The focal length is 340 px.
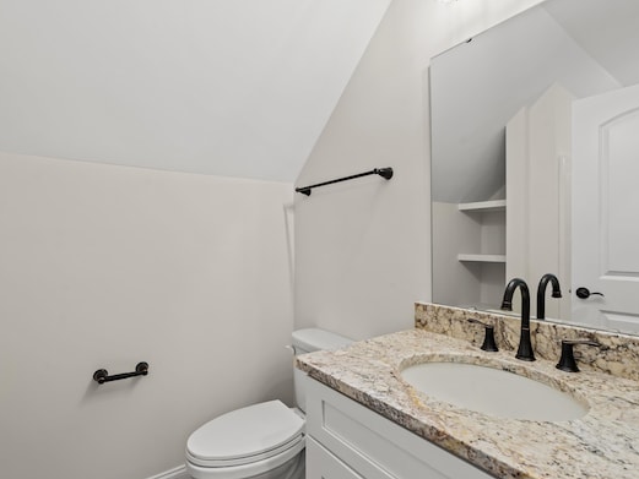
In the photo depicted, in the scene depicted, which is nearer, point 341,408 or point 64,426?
point 341,408

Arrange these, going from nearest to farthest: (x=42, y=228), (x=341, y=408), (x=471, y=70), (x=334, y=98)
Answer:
1. (x=341, y=408)
2. (x=471, y=70)
3. (x=42, y=228)
4. (x=334, y=98)

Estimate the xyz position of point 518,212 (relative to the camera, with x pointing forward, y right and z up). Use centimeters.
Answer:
(104, 63, 8)

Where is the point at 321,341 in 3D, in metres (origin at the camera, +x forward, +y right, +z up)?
(1.62, 0.01, -0.49)

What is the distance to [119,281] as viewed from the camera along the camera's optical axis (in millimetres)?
1537

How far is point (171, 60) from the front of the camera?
1.35 m

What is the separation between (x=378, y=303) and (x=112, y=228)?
3.99 ft

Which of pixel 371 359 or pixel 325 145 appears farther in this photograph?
pixel 325 145

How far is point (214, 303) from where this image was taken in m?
1.78

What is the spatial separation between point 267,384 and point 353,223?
1063mm

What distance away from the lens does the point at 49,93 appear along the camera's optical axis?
1260 mm

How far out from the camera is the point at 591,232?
34.6 inches

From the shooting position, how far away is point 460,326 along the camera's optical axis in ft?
3.76

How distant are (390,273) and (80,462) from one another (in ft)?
4.97

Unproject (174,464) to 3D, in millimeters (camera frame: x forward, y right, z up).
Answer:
(1649, -694, -1088)

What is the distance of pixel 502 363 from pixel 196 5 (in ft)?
5.11

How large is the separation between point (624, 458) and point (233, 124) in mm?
1692

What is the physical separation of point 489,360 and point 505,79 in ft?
2.91

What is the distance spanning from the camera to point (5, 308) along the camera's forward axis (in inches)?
51.8

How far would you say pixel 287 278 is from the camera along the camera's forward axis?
2029 mm

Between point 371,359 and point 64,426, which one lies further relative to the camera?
point 64,426

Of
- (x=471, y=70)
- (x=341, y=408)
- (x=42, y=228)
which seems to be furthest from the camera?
(x=42, y=228)

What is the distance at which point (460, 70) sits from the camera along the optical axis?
1.19 metres
